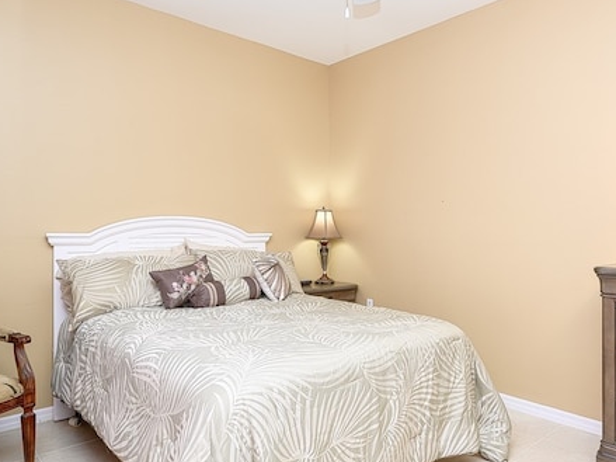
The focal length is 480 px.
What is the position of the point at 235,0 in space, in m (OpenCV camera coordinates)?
(-0.50, -1.59, 3.33)

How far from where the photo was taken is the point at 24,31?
3026 millimetres

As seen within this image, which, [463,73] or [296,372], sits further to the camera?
[463,73]

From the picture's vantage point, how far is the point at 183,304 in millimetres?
2917

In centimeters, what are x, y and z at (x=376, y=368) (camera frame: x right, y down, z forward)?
(29, 58, 199)

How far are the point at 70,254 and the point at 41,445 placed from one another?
111 cm

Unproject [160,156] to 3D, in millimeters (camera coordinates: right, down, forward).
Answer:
(-1062, -540, 3550)

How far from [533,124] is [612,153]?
0.52m

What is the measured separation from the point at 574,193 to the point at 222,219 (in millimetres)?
2538

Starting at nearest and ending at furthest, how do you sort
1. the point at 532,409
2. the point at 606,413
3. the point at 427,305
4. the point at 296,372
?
the point at 296,372 < the point at 606,413 < the point at 532,409 < the point at 427,305

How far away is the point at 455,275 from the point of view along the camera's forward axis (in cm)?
345

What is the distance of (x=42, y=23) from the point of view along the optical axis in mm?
3081

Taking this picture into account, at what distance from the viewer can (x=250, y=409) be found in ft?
5.30

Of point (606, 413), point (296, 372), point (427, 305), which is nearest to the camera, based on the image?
point (296, 372)

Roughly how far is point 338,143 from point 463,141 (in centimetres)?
136

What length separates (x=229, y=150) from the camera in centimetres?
392

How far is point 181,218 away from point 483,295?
88.9 inches

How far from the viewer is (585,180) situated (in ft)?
8.99

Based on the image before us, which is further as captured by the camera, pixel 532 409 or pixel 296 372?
pixel 532 409

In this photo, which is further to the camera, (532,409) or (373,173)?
(373,173)

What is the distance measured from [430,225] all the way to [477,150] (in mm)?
665

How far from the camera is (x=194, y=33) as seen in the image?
3.72 meters

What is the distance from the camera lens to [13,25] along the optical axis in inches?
118
